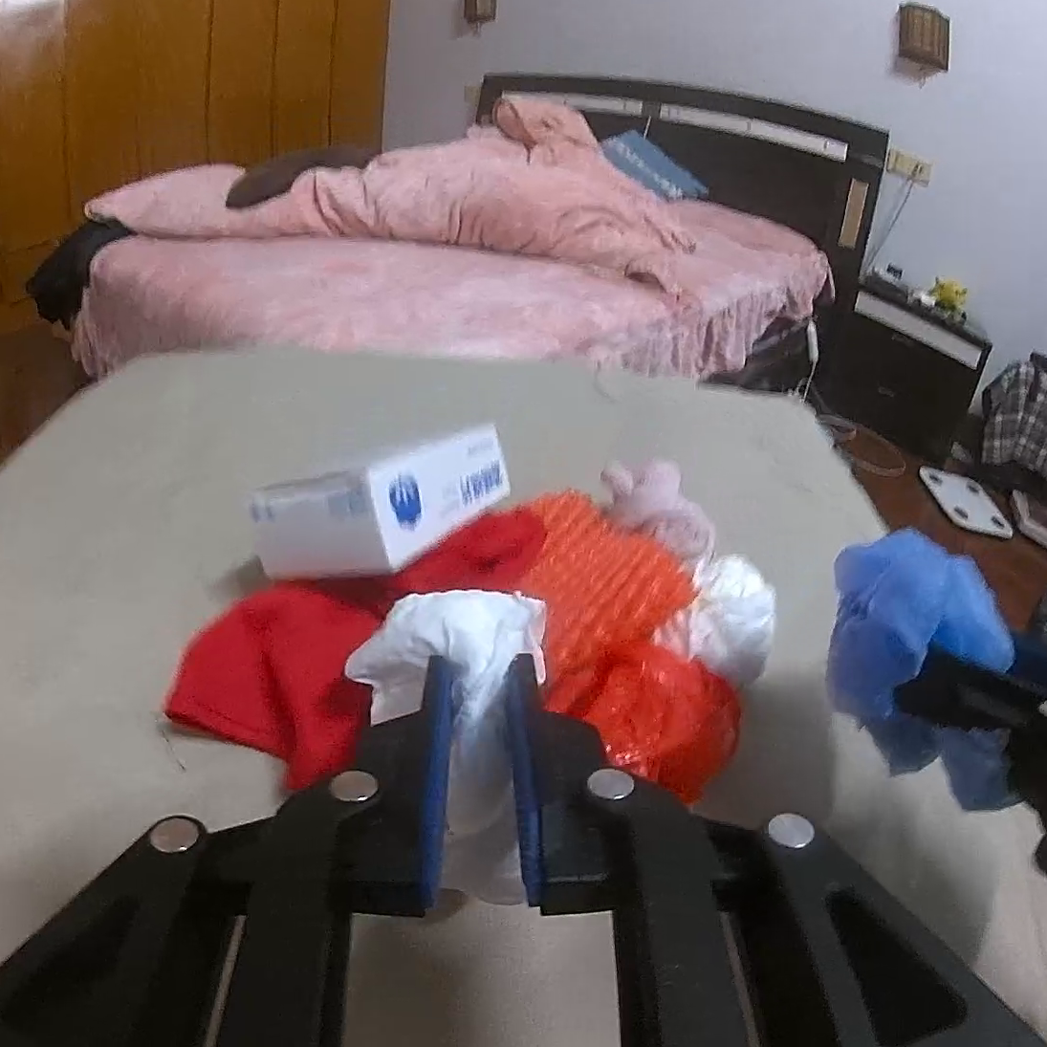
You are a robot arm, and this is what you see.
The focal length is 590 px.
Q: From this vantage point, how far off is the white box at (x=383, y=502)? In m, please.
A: 0.176 m
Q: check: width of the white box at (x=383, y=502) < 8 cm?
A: Yes
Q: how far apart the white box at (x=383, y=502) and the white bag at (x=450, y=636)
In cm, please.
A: 6.2 cm
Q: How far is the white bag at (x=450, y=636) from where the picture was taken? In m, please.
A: 0.127 m
